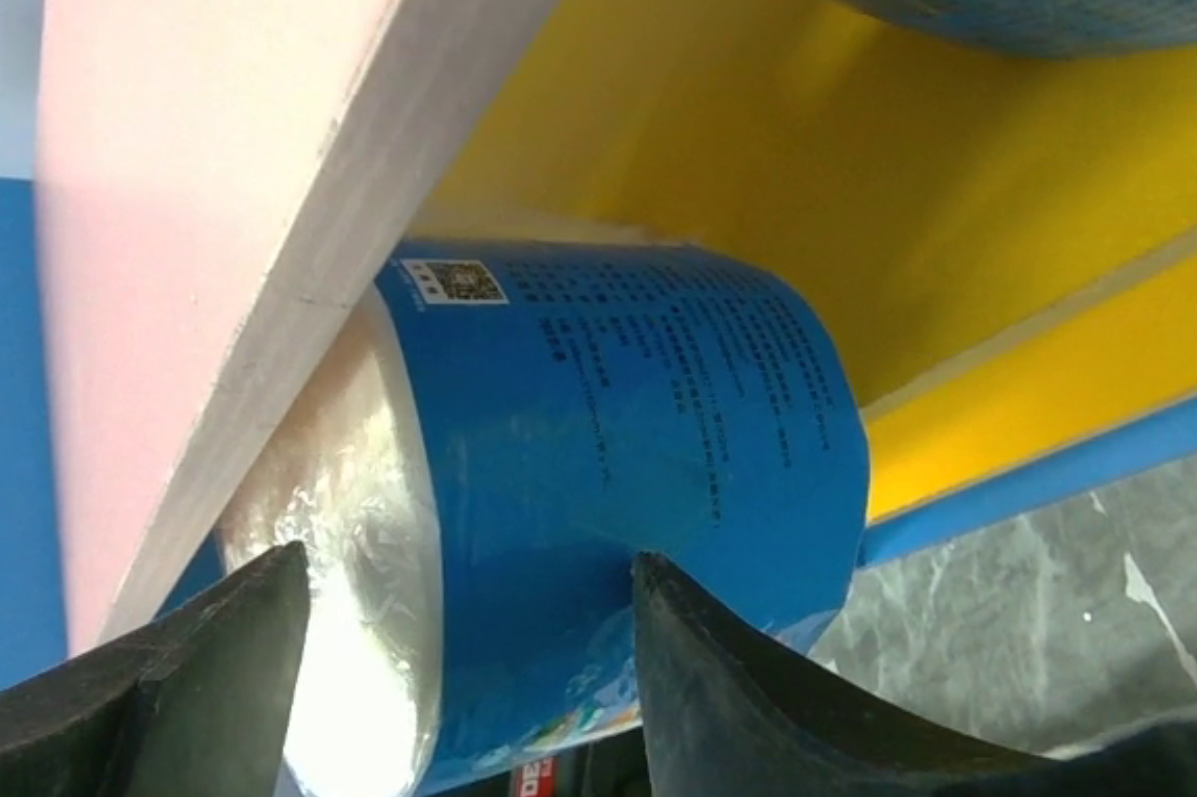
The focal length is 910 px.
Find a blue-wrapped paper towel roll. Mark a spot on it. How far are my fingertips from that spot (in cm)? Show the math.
Where the fingertips would meet: pixel (464, 567), depth: about 14.9 cm
Blue-wrapped paper towel roll: pixel (577, 406), depth: about 14.1 cm
Ahead = object depth - fingertip depth = 14.1 - 14.9 = -0.8 cm
Right of the fingertips: about 1.8 cm
Down from the fingertips: about -2.6 cm
Straight-line distance = sqrt(ahead^2 + right^2 + down^2) = sqrt((-0.8)^2 + 1.8^2 + (-2.6)^2) = 3.3 cm
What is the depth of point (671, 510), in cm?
14.8
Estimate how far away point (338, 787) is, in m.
0.16
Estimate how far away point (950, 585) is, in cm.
46.4
